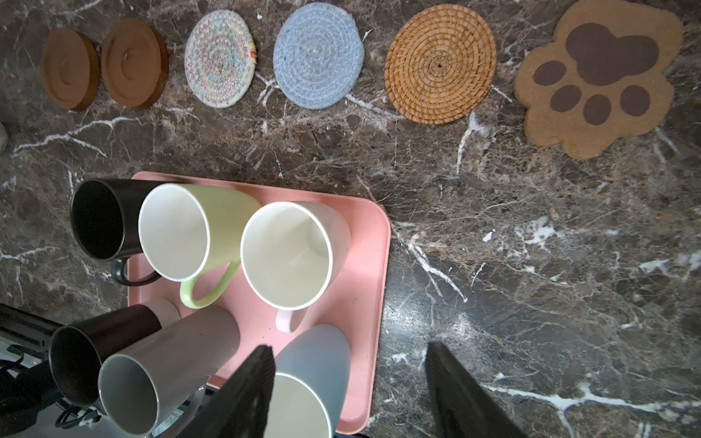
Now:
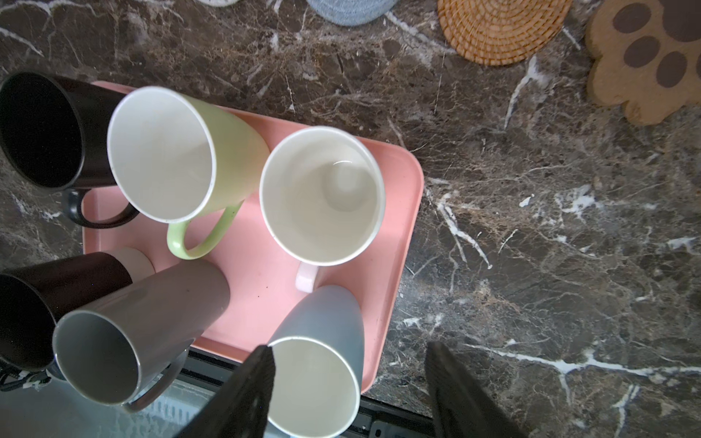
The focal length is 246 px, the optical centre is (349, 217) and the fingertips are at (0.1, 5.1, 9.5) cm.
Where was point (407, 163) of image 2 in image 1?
[375, 212]
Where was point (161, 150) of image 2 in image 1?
[175, 225]
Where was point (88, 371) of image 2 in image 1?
[122, 406]
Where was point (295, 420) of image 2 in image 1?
out of view
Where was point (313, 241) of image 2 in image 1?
[286, 289]
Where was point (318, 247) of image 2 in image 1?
[289, 294]
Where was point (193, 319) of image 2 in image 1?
[208, 358]
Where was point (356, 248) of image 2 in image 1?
[316, 293]
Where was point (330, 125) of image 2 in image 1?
[311, 185]
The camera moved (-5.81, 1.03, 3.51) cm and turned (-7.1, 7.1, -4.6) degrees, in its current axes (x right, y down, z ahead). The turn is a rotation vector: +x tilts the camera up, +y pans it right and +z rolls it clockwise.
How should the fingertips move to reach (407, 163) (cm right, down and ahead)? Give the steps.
Same point in image 1: (375, 212)
Lens distortion: small
With the camera's turn undone = (375, 212) rotated by (7.1, -7.1, 4.6) degrees = (346, 182)
Disparity in x = 346 - 407 = -61 px
Pixels from centre = 346 - 349 = -3 px
Depth = (focal length × move right - pixels from centre × move ahead) / disparity = (246 × (-5.81) - (-3) × 3.51) / (-61) = (-1429.26 - (-10.53)) / (-61) = -1418.73 / (-61) = 23.3 cm
Right of the camera ≈ 5.5 cm
Down from the camera ≈ -4.8 cm
Offset = (right, down, depth) - fingertips = (5.5, -4.8, 23.3) - (0.1, 5.1, 9.5) = (5.4, -9.9, 13.8) cm
Is that point where the fingertips would close? no
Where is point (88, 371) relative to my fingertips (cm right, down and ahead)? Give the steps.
Same point in image 1: (122, 406)
Lens distortion: small
With the camera's turn undone = (122, 406) rotated by (7.1, -7.1, 4.6) degrees = (67, 362)
Disparity in x = 67 - 88 = -21 px
Pixels from centre = 67 - 349 = -282 px
Depth = (focal length × move right - pixels from centre × move ahead) / disparity = (246 × (-5.81) - (-282) × 3.51) / (-21) = (-1429.26 - (-989.82)) / (-21) = -439.44 / (-21) = 20.9 cm
Right of the camera ≈ -22.2 cm
Down from the camera ≈ 12.2 cm
Offset = (right, down, depth) - fingertips = (-22.2, 12.2, 20.9) - (0.1, 5.1, 9.5) = (-22.3, 7.1, 11.4) cm
Is that point where the fingertips would close? no
